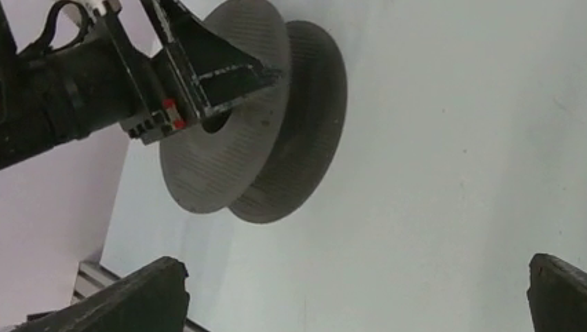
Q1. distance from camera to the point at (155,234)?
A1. 71.7 centimetres

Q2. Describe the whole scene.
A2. A dark robot arm or gripper reaches in from the upper left and meets a spool with two round discs. Below and to the right is a mostly bare, pale surface. Dark gripper fingers show at the lower left and right edges.

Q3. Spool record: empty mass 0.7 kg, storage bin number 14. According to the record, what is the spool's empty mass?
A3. 0.7 kg

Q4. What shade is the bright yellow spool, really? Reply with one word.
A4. Grey

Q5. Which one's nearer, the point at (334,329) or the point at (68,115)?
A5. The point at (68,115)

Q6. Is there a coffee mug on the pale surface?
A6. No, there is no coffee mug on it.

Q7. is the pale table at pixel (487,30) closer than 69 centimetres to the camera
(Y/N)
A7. Y

